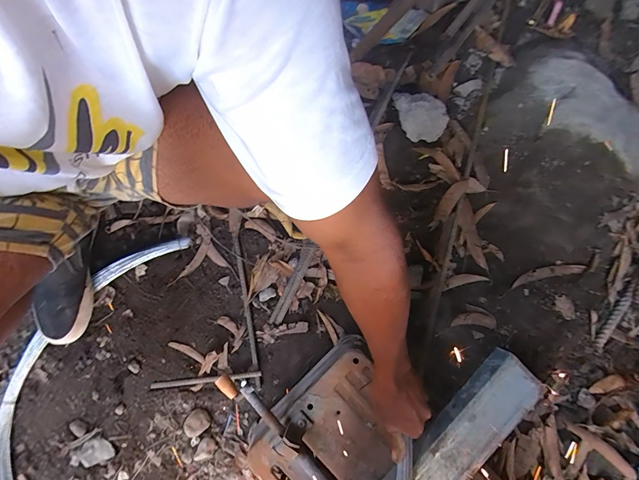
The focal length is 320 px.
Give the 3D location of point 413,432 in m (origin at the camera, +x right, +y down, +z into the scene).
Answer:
(0.134, 0.274, 0.454)

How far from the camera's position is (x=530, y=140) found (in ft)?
2.065

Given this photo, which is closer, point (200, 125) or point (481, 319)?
point (200, 125)

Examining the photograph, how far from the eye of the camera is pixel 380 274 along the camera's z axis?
0.301m

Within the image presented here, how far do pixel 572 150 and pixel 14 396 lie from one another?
1127 mm

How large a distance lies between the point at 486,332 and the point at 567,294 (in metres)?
0.183

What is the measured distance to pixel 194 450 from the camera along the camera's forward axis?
58.3 cm

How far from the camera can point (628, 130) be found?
0.572m

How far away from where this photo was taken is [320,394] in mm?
531

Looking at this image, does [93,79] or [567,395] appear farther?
[567,395]

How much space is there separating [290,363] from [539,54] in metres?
0.783

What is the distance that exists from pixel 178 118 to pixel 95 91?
0.101 metres

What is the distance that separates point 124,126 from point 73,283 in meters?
0.444

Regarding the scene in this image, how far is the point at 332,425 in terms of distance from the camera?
52.6cm

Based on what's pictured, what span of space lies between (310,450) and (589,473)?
500 mm

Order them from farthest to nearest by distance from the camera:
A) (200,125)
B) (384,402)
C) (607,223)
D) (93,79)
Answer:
(607,223), (384,402), (200,125), (93,79)

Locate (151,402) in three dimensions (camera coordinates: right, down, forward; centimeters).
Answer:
(-31.5, 30.5, 59.7)

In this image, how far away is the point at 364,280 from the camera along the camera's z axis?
0.310 meters

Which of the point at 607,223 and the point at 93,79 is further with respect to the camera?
the point at 607,223

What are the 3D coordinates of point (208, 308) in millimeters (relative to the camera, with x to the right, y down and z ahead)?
(-218, 135, 626)

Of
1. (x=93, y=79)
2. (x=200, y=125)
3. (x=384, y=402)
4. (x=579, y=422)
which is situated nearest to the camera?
(x=93, y=79)

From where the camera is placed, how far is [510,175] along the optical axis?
2.098 feet

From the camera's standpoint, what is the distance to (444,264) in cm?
62.5
